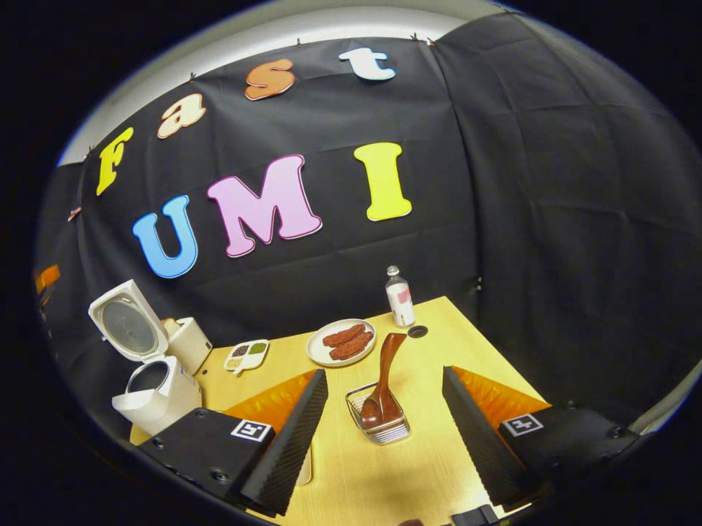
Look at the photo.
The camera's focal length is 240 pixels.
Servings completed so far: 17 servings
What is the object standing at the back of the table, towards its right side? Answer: It is a clear bottle with a pink and white label.
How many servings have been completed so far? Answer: 17 servings have been completed so far.
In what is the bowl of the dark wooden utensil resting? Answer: In a small metal basket.
the dark wooden spoon at (383, 383) vs the spot at pixel (461, 334), which is further away
Answer in a sentence. Answer: The spot at pixel (461, 334), it's more distant.
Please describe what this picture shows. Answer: The picture shows a wooden table with food, kitchen items and white appliances in front of a black curtain decorated with colourful letters, with two gripper jaws in the foreground.
